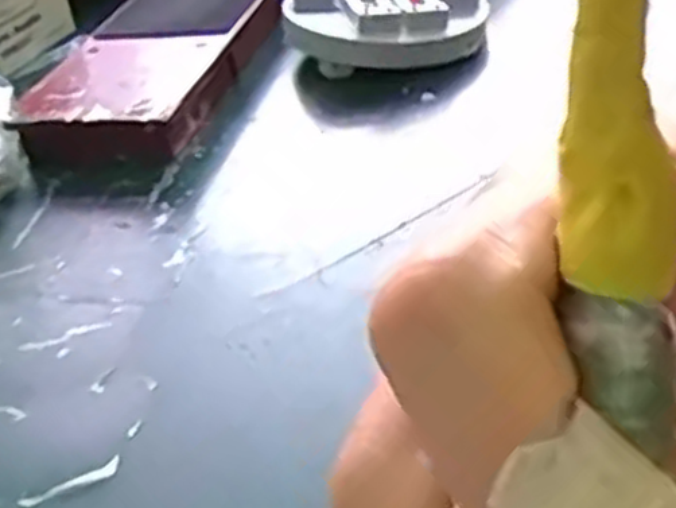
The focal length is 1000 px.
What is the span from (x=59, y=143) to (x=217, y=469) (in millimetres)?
189

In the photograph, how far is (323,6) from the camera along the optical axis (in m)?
0.510

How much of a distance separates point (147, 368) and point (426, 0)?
0.255 meters

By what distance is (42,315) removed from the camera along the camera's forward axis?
360 mm

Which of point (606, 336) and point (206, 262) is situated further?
point (206, 262)

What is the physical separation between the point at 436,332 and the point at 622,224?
0.085ft

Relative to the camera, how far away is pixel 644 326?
12.6 centimetres

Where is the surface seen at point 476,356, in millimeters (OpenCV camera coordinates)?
(16, 12, 120)

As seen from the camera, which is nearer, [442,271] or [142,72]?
[442,271]

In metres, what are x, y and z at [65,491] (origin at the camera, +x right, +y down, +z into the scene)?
(-0.077, 0.067, 0.286)

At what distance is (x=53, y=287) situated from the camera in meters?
0.374

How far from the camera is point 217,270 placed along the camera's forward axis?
0.359 meters

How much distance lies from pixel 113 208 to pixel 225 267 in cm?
8.2

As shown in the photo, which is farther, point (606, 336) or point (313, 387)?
point (313, 387)

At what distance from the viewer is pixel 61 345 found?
342 mm

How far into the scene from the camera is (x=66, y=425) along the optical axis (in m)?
0.309

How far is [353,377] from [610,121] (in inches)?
9.30

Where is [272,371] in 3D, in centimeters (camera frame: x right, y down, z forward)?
(-2.2, 3.9, 33.6)

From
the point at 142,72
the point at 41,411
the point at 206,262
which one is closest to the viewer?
the point at 41,411

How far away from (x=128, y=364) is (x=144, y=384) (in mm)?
14

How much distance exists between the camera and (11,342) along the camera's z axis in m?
0.348

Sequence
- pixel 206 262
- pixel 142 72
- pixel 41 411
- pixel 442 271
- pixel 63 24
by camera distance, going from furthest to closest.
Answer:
pixel 63 24, pixel 142 72, pixel 206 262, pixel 41 411, pixel 442 271

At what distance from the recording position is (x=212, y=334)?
1.094ft
